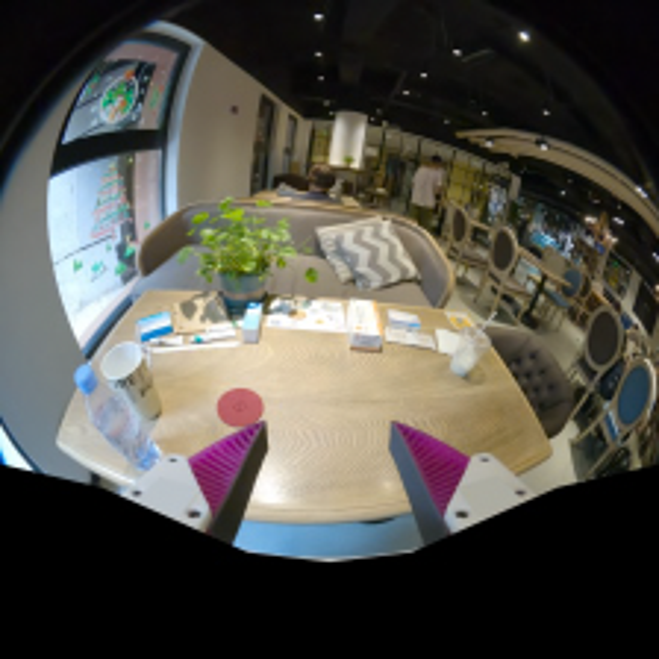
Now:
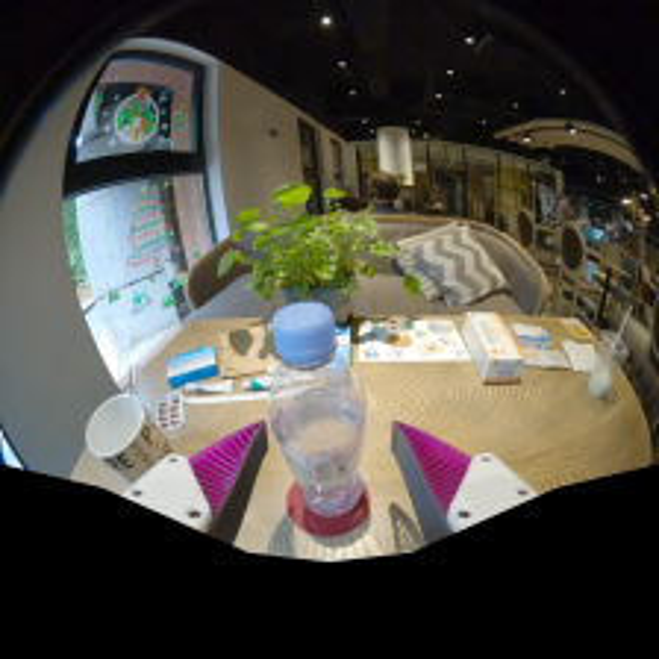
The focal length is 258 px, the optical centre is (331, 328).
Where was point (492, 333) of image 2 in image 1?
[362, 315]
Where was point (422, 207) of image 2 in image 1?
[363, 189]
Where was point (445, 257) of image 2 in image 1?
[362, 247]
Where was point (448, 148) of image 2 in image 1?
[404, 138]
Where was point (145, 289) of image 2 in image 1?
[103, 259]
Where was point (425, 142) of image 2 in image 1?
[382, 129]
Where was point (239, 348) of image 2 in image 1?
[187, 314]
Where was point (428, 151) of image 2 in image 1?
[383, 137]
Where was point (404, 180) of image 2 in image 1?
[351, 163]
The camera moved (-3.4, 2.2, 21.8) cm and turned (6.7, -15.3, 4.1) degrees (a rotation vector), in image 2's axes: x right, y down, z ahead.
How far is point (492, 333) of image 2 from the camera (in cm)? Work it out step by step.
Match in image 1: (362, 315)
Lens distortion: too large to triangulate
Depth by eye: about 38.6 cm
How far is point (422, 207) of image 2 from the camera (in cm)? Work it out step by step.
Match in image 1: (363, 189)
Lens distortion: too large to triangulate
Depth by eye: about 452.7 cm
